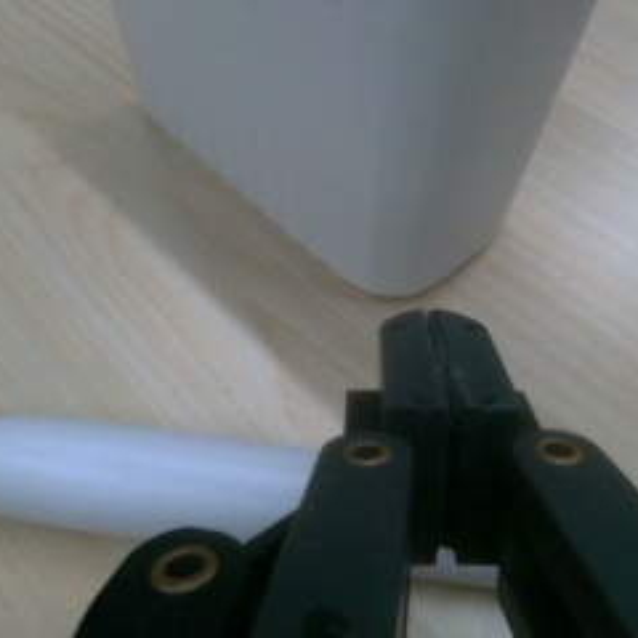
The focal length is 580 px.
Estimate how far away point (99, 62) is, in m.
0.239
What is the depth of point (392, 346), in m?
0.094
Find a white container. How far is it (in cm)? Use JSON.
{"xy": [357, 120], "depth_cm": 13.2}
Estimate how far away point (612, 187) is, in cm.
22.9
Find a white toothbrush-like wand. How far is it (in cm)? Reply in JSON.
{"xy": [102, 471], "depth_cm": 12.7}
